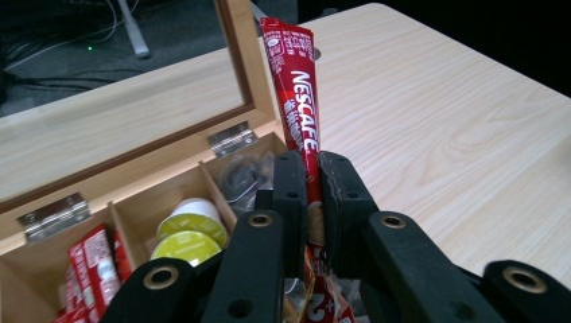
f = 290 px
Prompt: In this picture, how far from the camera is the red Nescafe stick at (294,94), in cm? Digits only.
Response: 11.6

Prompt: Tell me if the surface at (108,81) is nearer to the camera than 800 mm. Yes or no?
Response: No

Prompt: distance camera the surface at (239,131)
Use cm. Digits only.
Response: 25.3

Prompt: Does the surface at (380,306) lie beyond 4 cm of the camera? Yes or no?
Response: Yes

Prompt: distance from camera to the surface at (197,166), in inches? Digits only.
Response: 9.1

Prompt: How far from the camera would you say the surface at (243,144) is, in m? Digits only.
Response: 0.250

